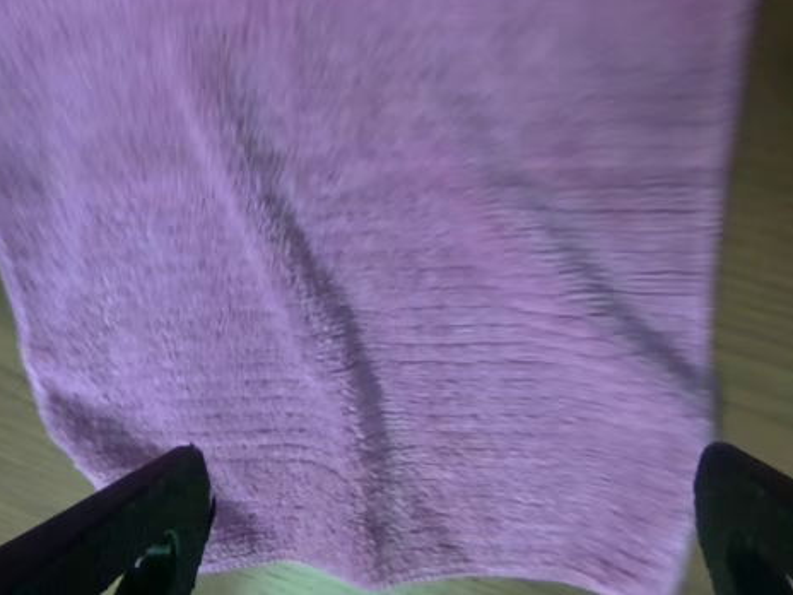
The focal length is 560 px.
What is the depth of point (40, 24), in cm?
21.4
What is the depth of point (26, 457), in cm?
27.0
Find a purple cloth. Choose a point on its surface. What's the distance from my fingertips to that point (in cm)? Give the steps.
Where the fingertips would meet: at (443, 488), depth ≈ 9.5 cm
Purple cloth: at (340, 194), depth ≈ 20.8 cm
Forward = object depth − fingertip depth = 20.8 − 9.5 = 11.3 cm
Right of the fingertips ≈ -3.9 cm
Down from the fingertips ≈ -6.9 cm
Straight-line distance = √(forward² + right² + down²) = √(11.3² + (-3.9)² + (-6.9)²) = 13.8 cm
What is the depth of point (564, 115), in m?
0.19
